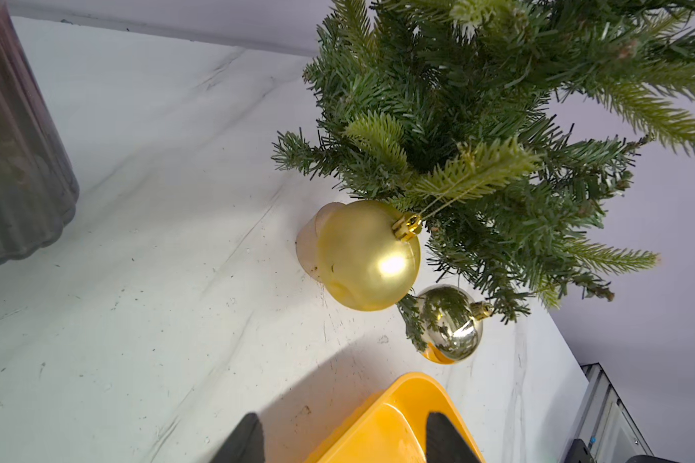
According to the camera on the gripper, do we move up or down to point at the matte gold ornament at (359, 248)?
Up
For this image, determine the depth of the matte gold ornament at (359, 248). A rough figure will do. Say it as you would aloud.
Sixteen centimetres
